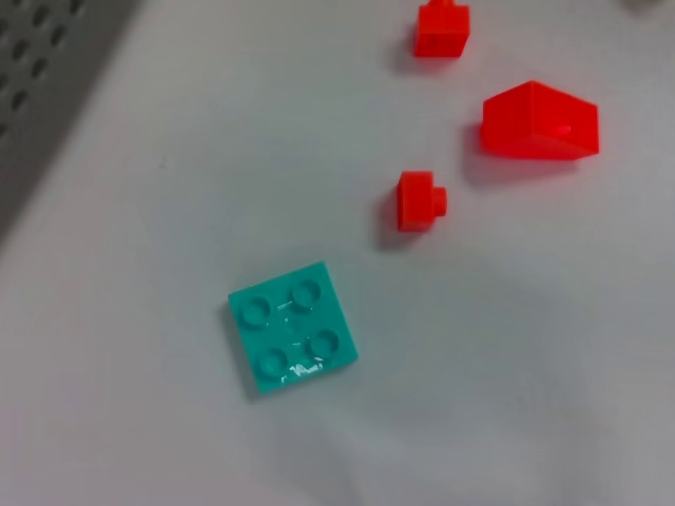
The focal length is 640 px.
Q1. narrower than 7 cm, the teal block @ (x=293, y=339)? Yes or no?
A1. Yes.

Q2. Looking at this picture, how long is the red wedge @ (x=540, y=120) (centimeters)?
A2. 3

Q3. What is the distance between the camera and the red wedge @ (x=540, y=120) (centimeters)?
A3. 18

